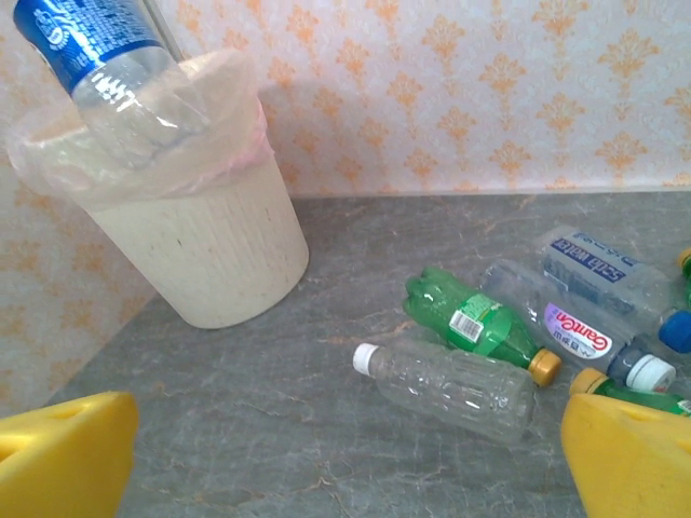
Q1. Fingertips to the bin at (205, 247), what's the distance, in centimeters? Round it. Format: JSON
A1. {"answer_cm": 44}

